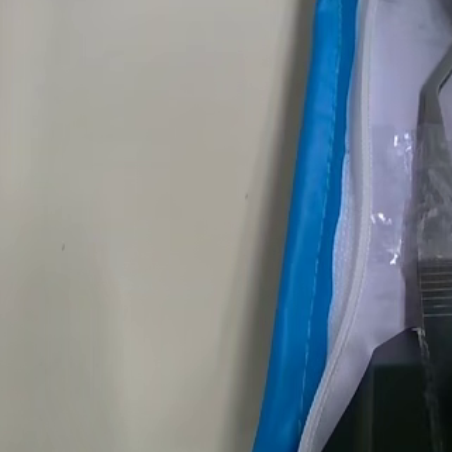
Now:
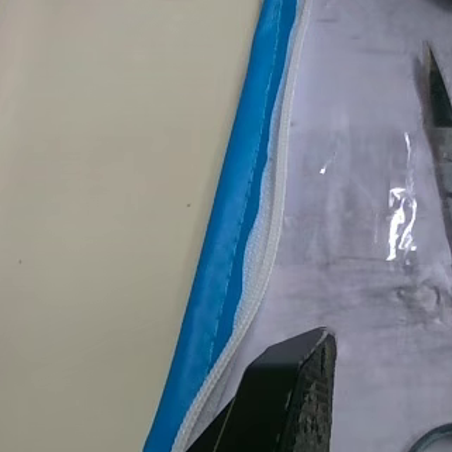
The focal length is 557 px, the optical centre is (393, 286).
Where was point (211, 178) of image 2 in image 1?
[277, 164]
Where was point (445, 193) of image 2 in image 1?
out of view
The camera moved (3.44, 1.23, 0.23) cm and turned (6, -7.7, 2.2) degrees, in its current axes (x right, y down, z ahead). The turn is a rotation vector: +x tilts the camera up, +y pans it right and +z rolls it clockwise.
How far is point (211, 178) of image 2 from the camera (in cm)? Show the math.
In image 1: (277, 164)
Lens distortion: small
With the camera's turn undone = (277, 164) rotated by (-6, 7.7, -2.2) degrees = (351, 229)
Parallax in x = 351 - 211 = 140 px
Pixels from centre = 351 - 393 = -42 px
Depth = (focal length * move right - pixels from centre * move ahead) / parallax = (557 * 3.44 - (-42) * 0.23) / 140 = (1916.08 - (-9.66)) / 140 = 1925.74 / 140 = 13.8 cm
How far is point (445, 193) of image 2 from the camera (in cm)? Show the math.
In image 1: out of view, so can't triangulate
Depth ≈ 11.8 cm
